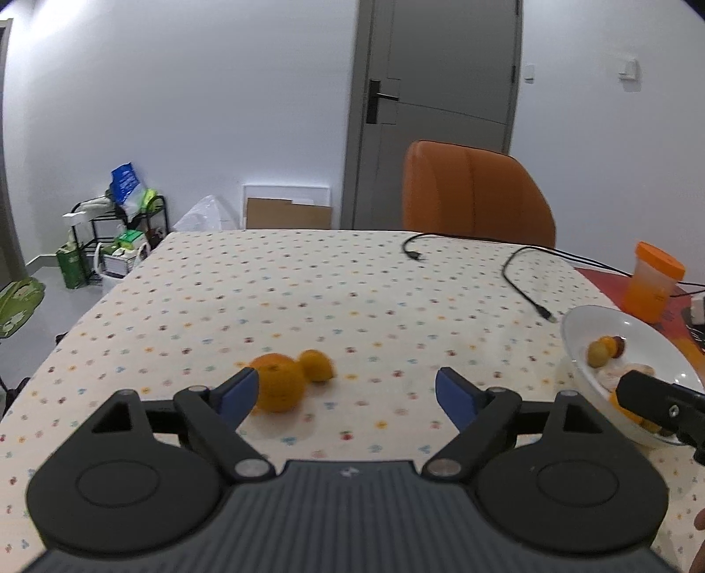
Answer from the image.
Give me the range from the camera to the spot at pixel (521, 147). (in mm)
1386 millimetres
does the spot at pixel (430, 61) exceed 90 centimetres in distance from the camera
yes
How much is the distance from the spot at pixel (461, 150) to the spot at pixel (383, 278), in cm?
47.9 centimetres
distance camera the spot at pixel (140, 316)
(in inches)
11.1 inches
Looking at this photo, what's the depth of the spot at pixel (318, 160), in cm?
154.3 centimetres
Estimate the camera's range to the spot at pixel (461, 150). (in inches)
26.5 inches
